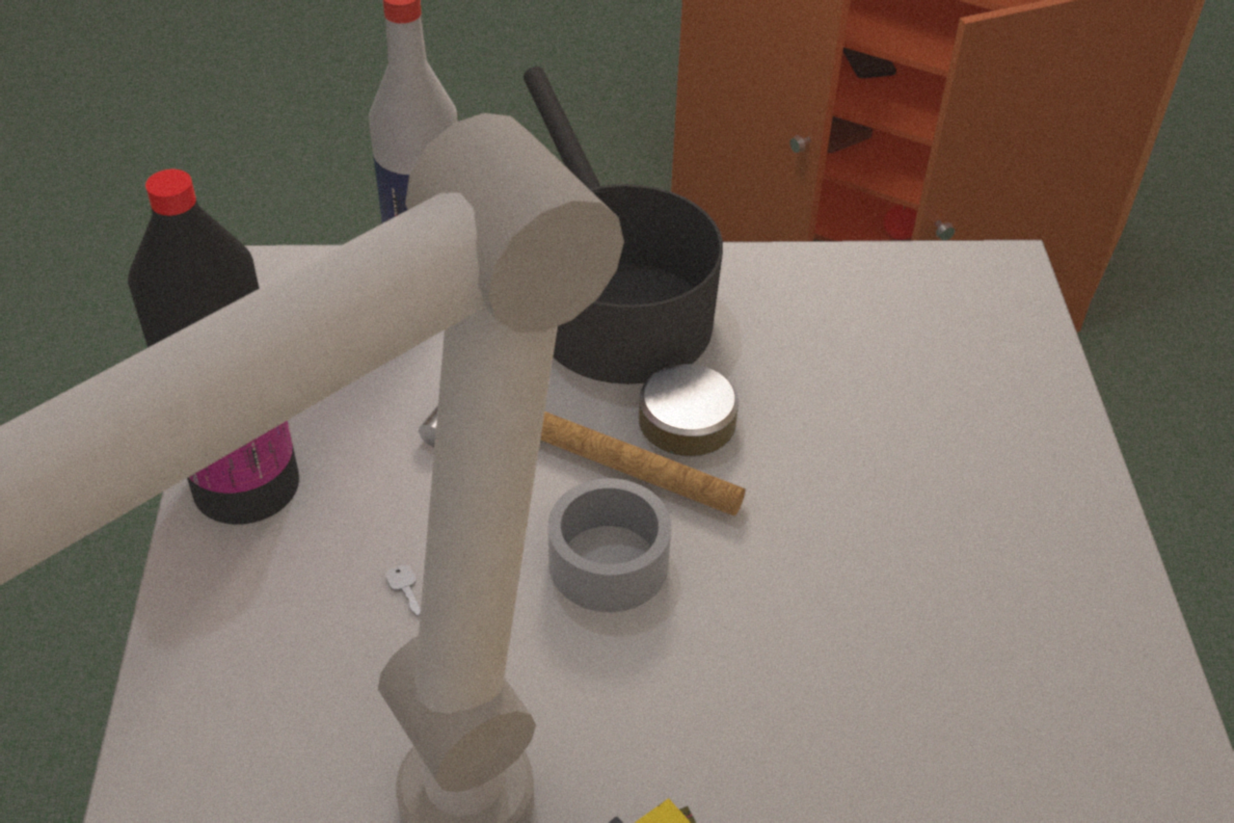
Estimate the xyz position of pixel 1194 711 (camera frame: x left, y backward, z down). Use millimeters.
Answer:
(-427, -1053, 222)

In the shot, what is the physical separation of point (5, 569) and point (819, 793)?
626 mm

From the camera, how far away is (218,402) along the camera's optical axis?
572mm

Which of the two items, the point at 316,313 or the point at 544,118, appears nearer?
the point at 316,313

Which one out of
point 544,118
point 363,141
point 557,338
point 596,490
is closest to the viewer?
point 596,490

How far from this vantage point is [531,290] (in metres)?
0.634

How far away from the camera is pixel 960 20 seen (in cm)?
183.7

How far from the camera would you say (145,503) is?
211.4 centimetres

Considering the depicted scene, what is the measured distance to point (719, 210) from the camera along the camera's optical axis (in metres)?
2.525

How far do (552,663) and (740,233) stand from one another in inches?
60.31

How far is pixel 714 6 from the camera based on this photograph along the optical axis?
2.287 metres

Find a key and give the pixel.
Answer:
[404, 584]

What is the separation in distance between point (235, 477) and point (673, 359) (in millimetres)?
393

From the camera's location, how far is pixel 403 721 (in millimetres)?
884

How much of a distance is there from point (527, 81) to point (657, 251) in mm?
213

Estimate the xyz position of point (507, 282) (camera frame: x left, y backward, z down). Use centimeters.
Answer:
(4.8, -62.2, -5.6)

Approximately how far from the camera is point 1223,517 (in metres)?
2.137

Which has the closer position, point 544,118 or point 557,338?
point 557,338
